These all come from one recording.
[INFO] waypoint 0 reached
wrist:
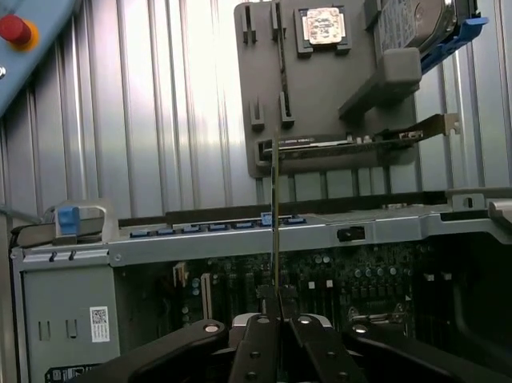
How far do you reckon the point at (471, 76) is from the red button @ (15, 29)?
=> 53.6 cm or so.
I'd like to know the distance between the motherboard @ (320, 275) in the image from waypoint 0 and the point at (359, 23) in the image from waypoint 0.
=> The distance is about 31.3 cm.
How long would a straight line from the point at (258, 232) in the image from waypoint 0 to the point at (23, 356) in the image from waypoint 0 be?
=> About 19.3 cm.
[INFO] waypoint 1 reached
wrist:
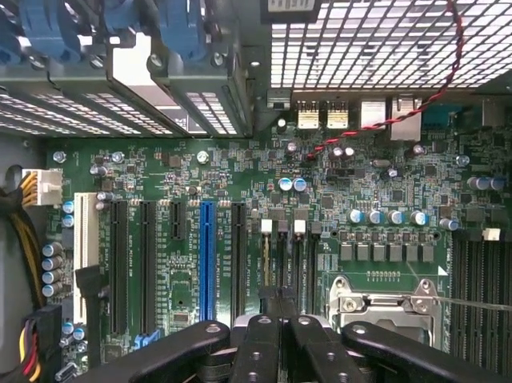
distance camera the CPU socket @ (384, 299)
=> About 20.4 cm.
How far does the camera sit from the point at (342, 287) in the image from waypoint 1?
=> Roughly 20.7 cm from the viewpoint.
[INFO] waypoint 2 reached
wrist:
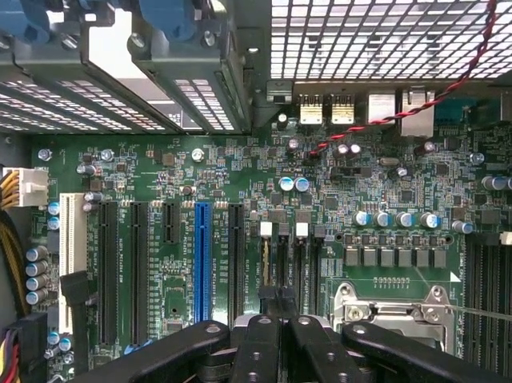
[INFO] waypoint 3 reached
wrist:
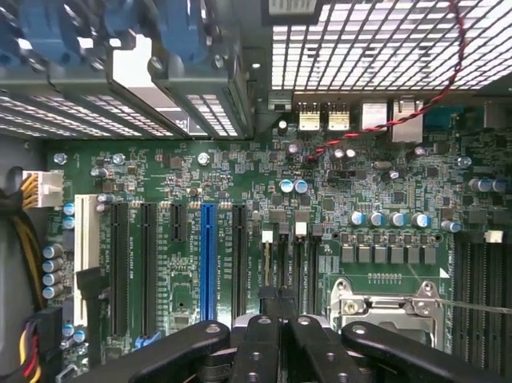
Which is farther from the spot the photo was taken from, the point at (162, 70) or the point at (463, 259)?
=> Farther: the point at (463, 259)
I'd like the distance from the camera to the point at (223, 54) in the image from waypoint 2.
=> Somewhere near 8.9 cm.
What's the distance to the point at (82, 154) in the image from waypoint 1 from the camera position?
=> Somewhere near 21.6 cm.
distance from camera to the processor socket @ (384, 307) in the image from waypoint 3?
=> 20.3 cm.
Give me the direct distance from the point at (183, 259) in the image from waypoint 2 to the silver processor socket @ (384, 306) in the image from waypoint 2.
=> About 12.7 cm.
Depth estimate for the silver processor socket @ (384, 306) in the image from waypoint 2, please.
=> Roughly 19.0 cm from the viewpoint.
